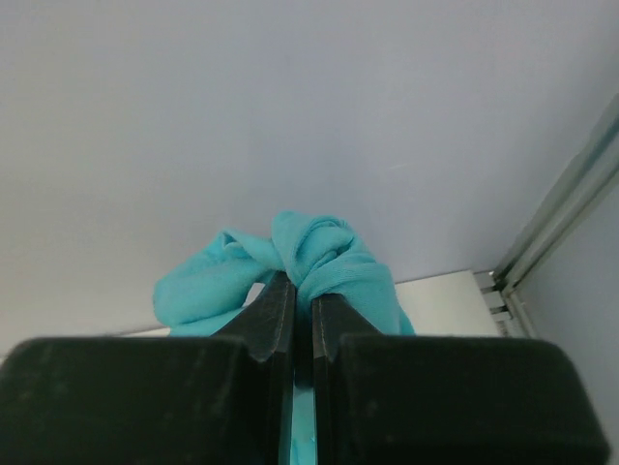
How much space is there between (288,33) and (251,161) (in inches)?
3.69

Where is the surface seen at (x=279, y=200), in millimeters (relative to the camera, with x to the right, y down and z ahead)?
(-26, -26, 304)

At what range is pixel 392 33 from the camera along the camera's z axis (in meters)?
0.199

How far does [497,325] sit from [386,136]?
1.132 ft

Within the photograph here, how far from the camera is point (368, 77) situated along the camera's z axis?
0.220 meters

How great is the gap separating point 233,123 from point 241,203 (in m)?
0.084

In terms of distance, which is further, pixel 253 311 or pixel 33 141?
pixel 33 141

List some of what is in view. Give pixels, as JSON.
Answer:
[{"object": "cloth", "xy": [329, 258]}]

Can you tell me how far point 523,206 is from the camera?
39.0cm

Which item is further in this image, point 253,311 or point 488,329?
point 488,329

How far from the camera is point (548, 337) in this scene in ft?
1.517

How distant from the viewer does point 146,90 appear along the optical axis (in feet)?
0.660

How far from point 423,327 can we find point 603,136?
0.281 metres

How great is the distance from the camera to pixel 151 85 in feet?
0.652

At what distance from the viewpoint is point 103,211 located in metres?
0.282

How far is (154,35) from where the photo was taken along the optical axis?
0.581 ft

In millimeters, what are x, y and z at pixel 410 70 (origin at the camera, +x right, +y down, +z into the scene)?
(59, -95, 222)

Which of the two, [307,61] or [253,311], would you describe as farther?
[307,61]
